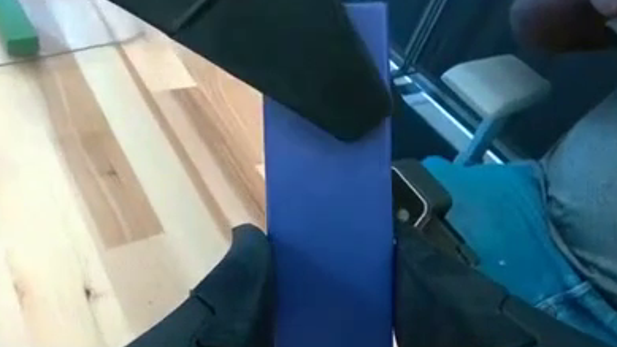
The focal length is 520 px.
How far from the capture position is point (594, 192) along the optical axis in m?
0.589

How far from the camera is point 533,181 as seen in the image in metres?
0.687

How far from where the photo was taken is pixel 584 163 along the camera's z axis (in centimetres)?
61.7

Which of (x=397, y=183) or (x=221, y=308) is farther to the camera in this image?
(x=397, y=183)

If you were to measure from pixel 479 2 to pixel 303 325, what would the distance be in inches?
83.31

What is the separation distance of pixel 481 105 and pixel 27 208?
2.047ft

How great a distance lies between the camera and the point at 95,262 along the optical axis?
0.292 meters

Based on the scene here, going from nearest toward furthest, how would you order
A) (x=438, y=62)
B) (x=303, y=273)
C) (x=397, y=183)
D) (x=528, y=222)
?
(x=303, y=273), (x=397, y=183), (x=528, y=222), (x=438, y=62)

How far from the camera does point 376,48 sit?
3.65 inches

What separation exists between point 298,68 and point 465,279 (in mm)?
43

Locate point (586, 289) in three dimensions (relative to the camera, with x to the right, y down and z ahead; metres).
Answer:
(0.308, 0.129, 0.587)

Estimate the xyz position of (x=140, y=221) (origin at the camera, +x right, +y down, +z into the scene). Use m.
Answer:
(-0.108, 0.030, 0.323)

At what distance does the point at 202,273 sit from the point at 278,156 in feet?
0.756

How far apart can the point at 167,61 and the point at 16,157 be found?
6.65 inches

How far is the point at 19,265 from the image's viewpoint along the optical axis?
276mm

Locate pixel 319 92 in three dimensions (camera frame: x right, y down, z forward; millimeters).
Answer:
(2, -14, 88)

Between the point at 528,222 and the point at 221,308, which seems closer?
the point at 221,308

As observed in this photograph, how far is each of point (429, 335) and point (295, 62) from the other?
0.158 feet

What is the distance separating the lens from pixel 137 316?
278 mm

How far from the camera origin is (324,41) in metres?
0.085

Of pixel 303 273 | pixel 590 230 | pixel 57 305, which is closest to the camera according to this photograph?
pixel 303 273

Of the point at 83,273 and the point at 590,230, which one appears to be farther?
the point at 590,230

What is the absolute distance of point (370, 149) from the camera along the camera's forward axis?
0.309 feet
